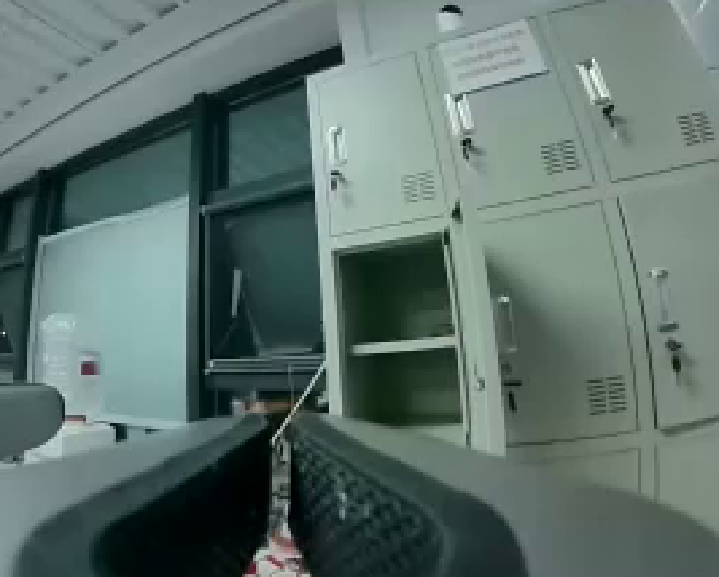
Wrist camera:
Input: Depth to the spot at pixel (321,214), please.
A. 0.3 m
B. 0.9 m
C. 0.2 m
D. 0.5 m
Output: B
Input: Kindly provide the distance between the spot at pixel (249,141) and the spot at pixel (33,119).
A. 6.3 m
B. 1.7 m
C. 0.9 m
D. 3.3 m
Output: B
Input: For the spot at pixel (33,119) and the spot at pixel (550,68), which is farther from the camera?
A. the spot at pixel (33,119)
B. the spot at pixel (550,68)
Output: A
Input: What's the range from the camera to the spot at pixel (52,130)?
A. 1.1 m
B. 2.1 m
Output: B
Input: Tell me the distance between the camera and the spot at pixel (389,319).
A. 1.2 m
B. 2.6 m
Output: A
Input: What's the camera's distance to the spot at pixel (249,141)?
A. 0.4 m
B. 0.7 m
C. 2.0 m
D. 1.2 m
Output: C
Input: How distant is the spot at pixel (321,214) from the spot at pixel (157,190)?
A. 1.8 m
B. 3.4 m
Output: A
